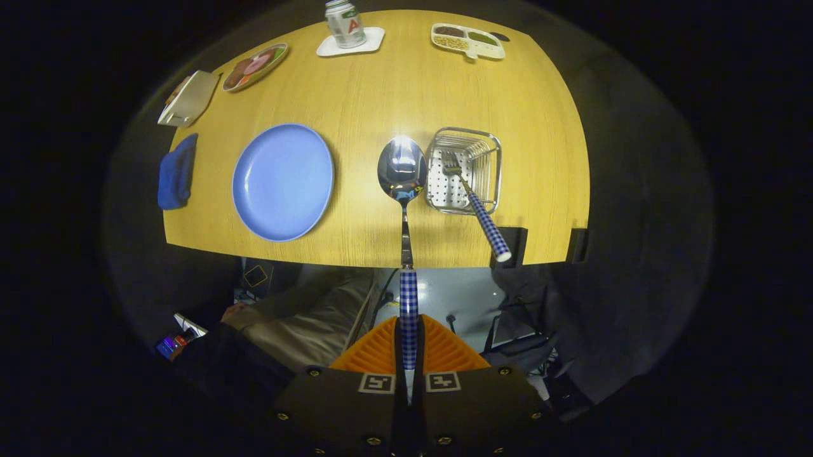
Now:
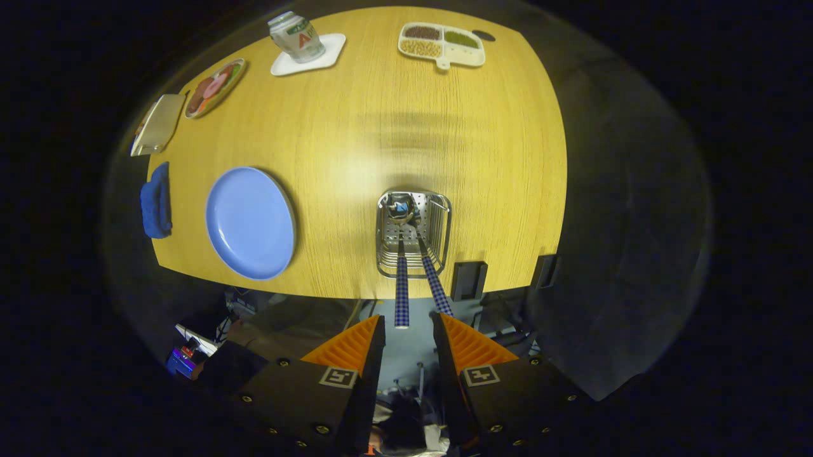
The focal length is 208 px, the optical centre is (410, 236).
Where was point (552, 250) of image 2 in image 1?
[584, 224]
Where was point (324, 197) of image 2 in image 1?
[366, 156]
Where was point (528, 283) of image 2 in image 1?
[564, 258]
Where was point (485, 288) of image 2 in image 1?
[524, 259]
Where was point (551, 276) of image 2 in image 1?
[585, 251]
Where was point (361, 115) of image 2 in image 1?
[404, 89]
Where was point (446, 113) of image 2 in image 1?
[479, 92]
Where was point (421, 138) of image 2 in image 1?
[459, 110]
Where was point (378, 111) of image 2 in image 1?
[420, 87]
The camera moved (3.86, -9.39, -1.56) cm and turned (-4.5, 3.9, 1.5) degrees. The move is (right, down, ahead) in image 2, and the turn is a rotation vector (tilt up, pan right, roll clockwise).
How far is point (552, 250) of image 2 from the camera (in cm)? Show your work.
In image 1: (584, 224)
Lens distortion: too large to triangulate
Depth ≈ 35.2 cm
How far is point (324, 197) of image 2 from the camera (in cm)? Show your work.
In image 1: (366, 156)
Lens distortion: too large to triangulate
Depth ≈ 29.1 cm
